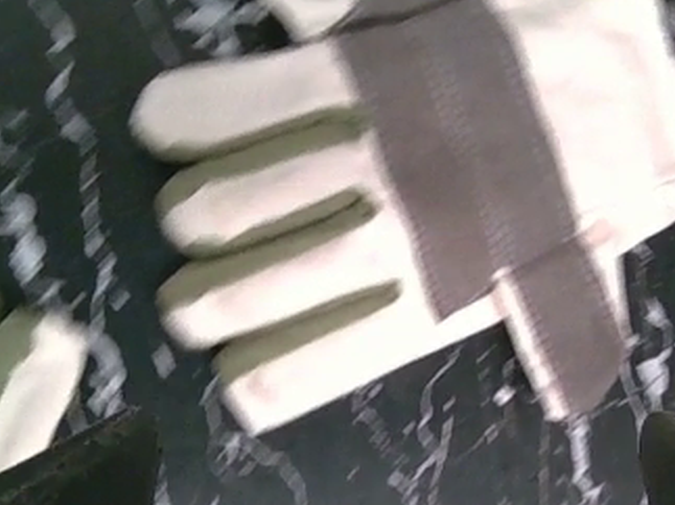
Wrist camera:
### Report the depth value at the point at 19,355. Report lengths in m. Leave out the unit.
0.282

### Report the depth value at the point at 111,26. Report lengths in m. Leave out the unit.
0.332

### Report the depth value at the point at 239,32. Report lengths in m. Leave out the unit.
0.347

### Report the depth value at the point at 400,437. Report lengths in m. Leave out the unit.
0.331

### Report the depth value at the point at 579,426. Report lengths in m. Leave out the unit.
0.355

### Report the depth value at the point at 174,226. Report lengths in m. Leave out the unit.
0.311

